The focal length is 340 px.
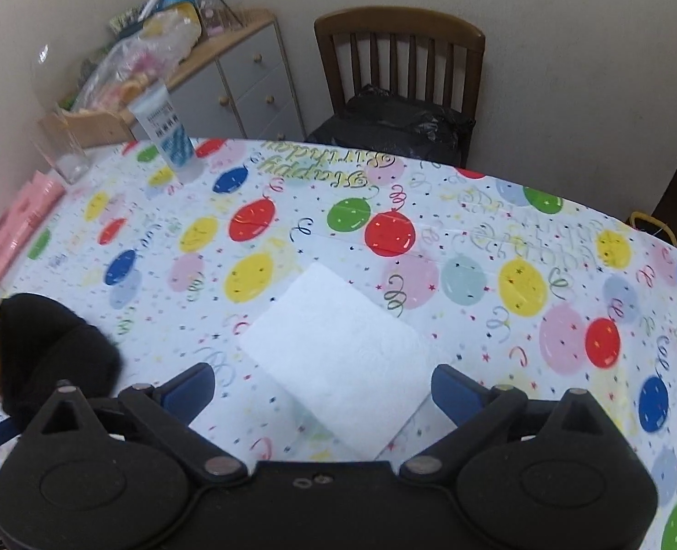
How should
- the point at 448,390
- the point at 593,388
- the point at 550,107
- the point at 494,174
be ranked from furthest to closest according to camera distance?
the point at 494,174, the point at 550,107, the point at 593,388, the point at 448,390

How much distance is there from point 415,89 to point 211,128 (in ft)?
1.842

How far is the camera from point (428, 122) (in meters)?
0.760

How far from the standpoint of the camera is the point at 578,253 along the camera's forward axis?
0.244 metres

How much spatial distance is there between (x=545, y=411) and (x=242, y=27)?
1.024m

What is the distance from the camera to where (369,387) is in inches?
8.23

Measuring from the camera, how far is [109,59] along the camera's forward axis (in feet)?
1.600

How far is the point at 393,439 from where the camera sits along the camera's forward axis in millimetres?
190

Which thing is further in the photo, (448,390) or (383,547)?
(448,390)

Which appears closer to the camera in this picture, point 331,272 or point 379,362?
point 379,362

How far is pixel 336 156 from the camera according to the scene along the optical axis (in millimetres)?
349

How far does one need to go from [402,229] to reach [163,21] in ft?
2.289

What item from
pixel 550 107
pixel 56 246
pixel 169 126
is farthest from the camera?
pixel 550 107

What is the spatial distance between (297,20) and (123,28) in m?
0.487

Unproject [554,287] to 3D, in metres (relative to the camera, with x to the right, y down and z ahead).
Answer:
(0.171, 0.008, 0.230)

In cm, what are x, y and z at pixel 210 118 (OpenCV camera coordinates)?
(-28.5, -35.8, 67.9)

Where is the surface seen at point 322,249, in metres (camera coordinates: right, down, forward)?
(-0.013, -0.021, 0.279)

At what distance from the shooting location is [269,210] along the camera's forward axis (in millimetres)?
313

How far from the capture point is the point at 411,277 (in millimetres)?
253

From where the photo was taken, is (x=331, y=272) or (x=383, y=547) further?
(x=331, y=272)

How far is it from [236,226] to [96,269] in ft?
0.582

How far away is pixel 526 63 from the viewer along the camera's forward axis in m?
0.667

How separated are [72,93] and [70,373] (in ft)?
2.311
